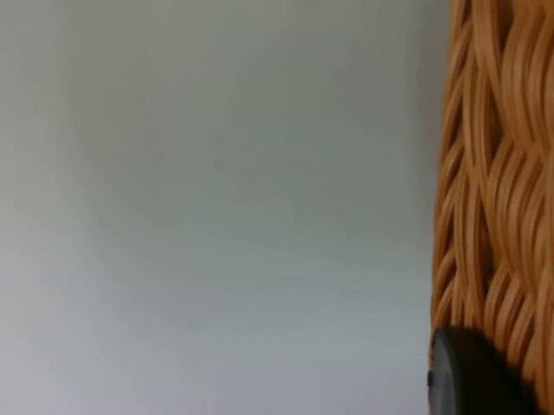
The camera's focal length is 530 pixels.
range to point (x=44, y=359): 0.299 m
point (x=149, y=277) depth value: 0.304 m
point (x=27, y=153) camera distance: 0.279 m
real distance point (x=68, y=86) to point (x=246, y=144): 0.097 m
